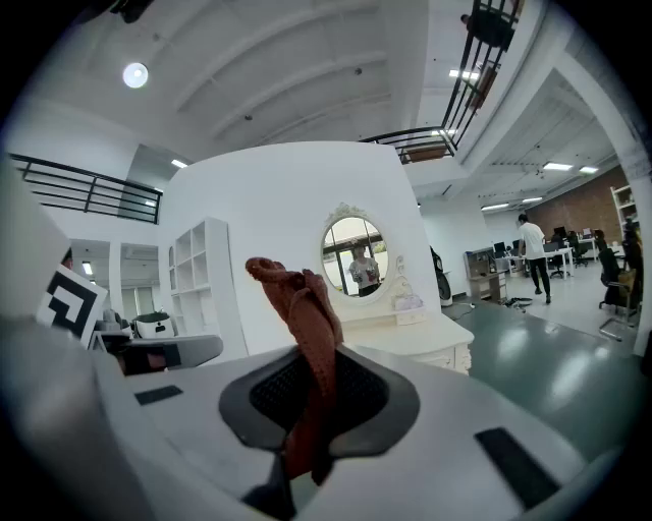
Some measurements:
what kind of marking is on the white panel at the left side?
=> a bold black and white geometric design
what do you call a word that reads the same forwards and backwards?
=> a palindrome
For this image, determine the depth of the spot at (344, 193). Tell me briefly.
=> The z-distance from the camera to the spot at (344, 193) is 919 mm.
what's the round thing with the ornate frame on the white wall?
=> it's a mirror with a decorative pale frame.
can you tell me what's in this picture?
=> it's a wide fisheye view of a bright white office with a chair at a desk up front, some brown-red fabric over the chair, and people and workstations in the background.
